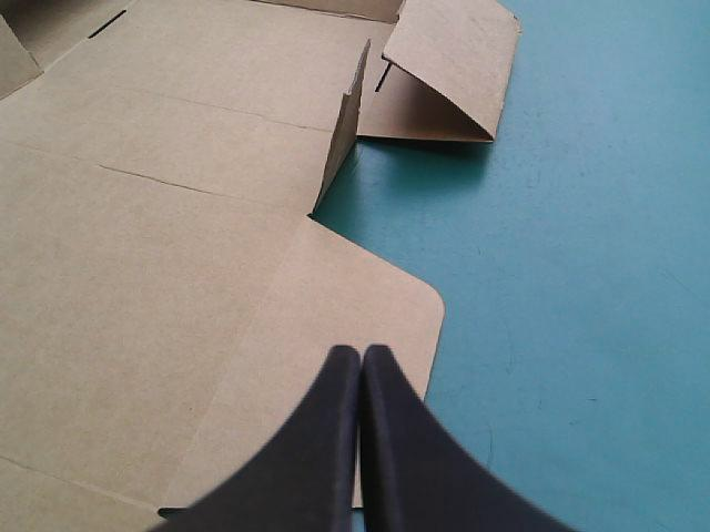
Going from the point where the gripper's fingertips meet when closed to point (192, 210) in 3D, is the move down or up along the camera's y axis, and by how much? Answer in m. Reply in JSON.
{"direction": "up", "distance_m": 0.052}

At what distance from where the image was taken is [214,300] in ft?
1.038

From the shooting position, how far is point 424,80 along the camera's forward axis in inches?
14.85

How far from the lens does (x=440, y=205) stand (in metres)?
0.373

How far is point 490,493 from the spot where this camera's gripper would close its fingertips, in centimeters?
5.7

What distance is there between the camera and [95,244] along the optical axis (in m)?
0.343

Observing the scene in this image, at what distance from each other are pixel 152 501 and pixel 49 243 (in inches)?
7.11

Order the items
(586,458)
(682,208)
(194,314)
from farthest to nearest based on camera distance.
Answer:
(682,208) > (194,314) > (586,458)

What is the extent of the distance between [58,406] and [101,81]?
294 mm

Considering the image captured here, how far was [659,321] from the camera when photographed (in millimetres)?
314

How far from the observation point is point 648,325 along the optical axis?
1.023 ft

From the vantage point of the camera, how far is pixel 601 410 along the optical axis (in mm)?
277

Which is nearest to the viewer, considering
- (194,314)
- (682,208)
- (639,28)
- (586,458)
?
(586,458)

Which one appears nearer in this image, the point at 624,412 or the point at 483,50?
the point at 624,412

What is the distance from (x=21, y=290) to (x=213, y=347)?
121 mm

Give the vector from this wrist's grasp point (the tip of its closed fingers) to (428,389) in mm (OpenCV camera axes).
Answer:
(37, 45, 161)

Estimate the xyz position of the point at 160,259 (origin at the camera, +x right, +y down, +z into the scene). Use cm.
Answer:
(-11.8, 1.2, 33.6)

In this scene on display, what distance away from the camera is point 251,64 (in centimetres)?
48.4

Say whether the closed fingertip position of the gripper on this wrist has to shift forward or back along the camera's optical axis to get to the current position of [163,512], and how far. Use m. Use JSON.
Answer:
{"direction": "forward", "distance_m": 0.120}

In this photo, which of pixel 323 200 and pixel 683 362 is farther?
pixel 323 200

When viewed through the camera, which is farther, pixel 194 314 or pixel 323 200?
pixel 323 200

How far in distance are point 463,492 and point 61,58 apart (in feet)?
1.743

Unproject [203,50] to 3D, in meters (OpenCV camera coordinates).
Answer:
(-0.136, -0.172, 0.498)

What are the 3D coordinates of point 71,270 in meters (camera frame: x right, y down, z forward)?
(-0.168, 0.018, 0.329)

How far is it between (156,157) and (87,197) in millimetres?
56

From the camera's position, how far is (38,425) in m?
0.267

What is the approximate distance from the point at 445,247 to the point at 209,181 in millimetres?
170
